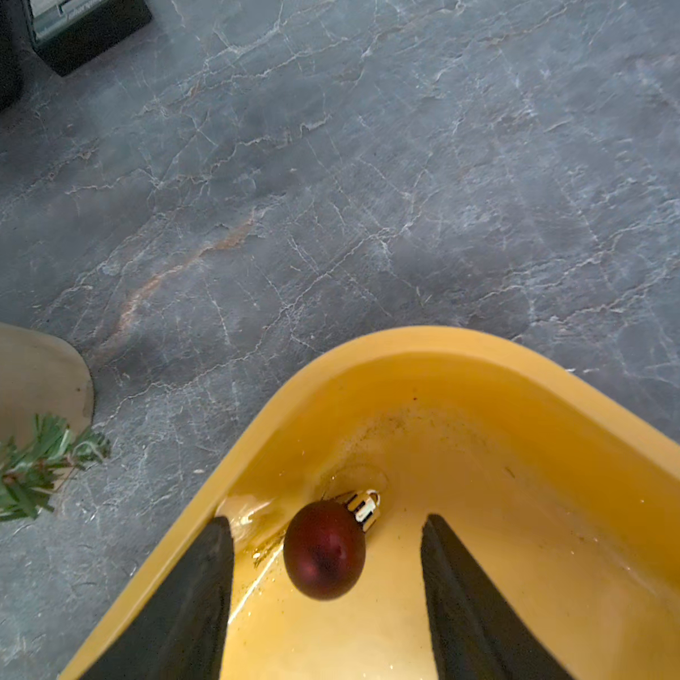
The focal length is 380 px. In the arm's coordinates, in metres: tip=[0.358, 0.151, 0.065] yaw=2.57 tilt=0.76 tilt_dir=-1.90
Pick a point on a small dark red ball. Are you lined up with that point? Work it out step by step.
Small dark red ball: pixel (324, 553)
Spot straight below the gripper: (353, 521)
Error right in the picture ≈ -0.008 m
Error up in the picture ≈ -0.009 m
Picture right, in the arm's axes = (cos(yaw), sin(yaw)) = (cos(2.57), sin(2.57)) = (-0.841, 0.541)
Picture up, in the arm's axes = (-sin(yaw), cos(yaw)) = (-0.541, -0.841)
Move = error right × picture right + error up × picture up = -0.008 × (-0.841, 0.541) + (-0.009) × (-0.541, -0.841) = (0.012, 0.003) m
Target = tip + move = (0.358, 0.151) + (0.012, 0.003) = (0.370, 0.154) m
Length of the move = √(0.012² + 0.003²) = 0.012 m
Lined up (within 0.02 m)? 0.012 < 0.02, so yes
